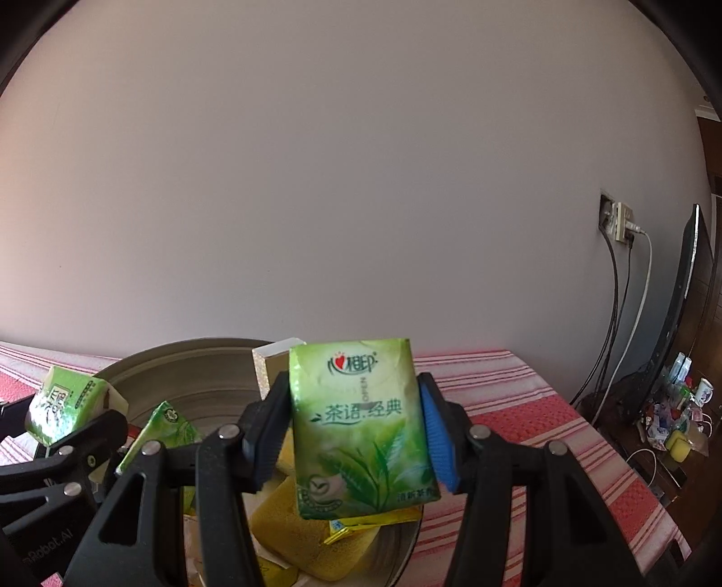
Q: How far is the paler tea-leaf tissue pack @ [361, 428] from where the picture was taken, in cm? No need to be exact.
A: Estimated at 9 centimeters.
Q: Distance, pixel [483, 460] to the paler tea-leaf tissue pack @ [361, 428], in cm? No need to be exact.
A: 4 centimeters or so.
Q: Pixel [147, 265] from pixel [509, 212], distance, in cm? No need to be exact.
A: It's about 45 centimeters.
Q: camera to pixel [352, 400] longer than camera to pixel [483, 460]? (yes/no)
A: yes
